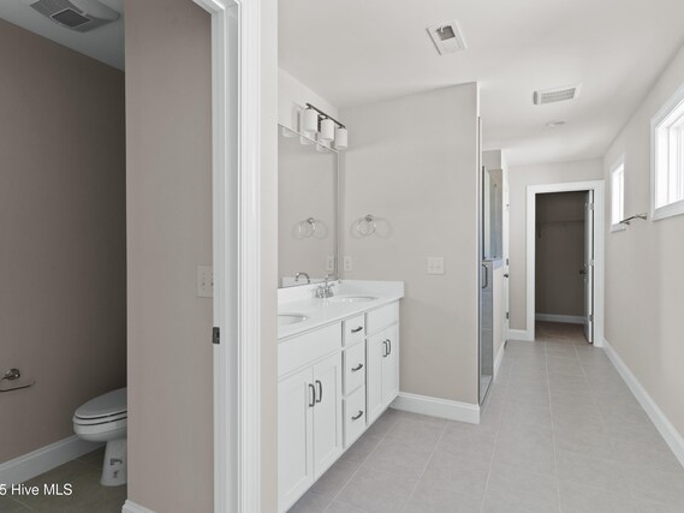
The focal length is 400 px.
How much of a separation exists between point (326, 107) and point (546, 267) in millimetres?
5258

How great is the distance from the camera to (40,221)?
7.54 feet

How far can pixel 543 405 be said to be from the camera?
10.1ft

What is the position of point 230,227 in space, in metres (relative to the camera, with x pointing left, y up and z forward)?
(0.37, 0.10, 1.35)

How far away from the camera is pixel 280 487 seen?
166cm

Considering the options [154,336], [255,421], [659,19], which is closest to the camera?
[255,421]

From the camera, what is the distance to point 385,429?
2.71m

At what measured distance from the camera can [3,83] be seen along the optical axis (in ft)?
7.02

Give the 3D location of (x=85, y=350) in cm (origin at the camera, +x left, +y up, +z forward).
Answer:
(159, -58, 252)

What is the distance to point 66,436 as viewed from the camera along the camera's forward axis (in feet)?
7.81

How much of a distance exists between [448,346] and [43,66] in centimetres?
309

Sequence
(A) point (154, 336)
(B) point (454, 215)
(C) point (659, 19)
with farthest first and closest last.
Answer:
1. (B) point (454, 215)
2. (C) point (659, 19)
3. (A) point (154, 336)

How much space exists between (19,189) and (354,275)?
2.18 meters

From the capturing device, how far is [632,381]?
339cm

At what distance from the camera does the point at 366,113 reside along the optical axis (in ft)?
10.5

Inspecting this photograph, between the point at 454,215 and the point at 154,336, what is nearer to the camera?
the point at 154,336

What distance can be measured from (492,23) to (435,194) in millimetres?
1158

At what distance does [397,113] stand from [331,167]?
655 mm

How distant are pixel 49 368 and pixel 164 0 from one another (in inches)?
81.2

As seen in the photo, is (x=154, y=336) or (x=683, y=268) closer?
(x=154, y=336)

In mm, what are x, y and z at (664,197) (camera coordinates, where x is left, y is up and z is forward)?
(-2254, 412, 2773)

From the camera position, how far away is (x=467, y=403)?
9.30 feet
